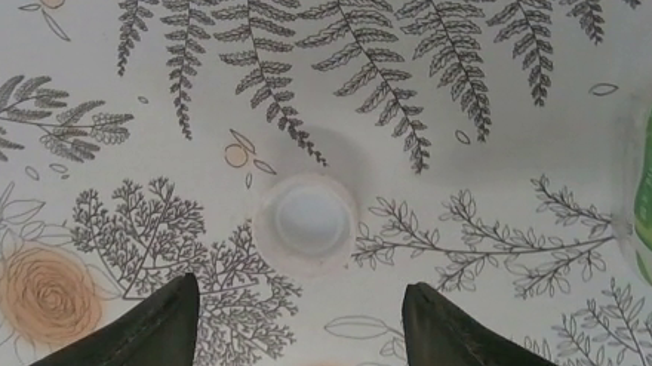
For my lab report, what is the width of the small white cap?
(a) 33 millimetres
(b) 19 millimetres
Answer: (a) 33 millimetres
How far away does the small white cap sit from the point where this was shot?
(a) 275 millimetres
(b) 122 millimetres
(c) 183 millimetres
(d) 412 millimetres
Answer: (c) 183 millimetres
